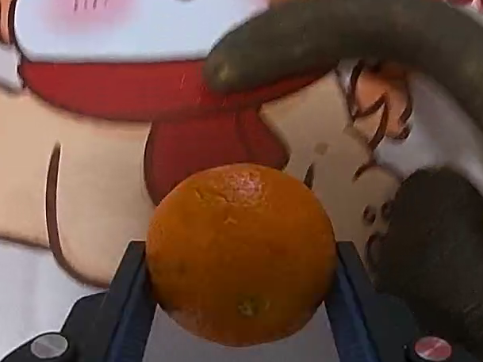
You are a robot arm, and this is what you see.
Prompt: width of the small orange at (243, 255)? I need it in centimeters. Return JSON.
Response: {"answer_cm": 4.1}

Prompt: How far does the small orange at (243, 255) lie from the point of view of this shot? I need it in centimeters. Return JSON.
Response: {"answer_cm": 9.8}

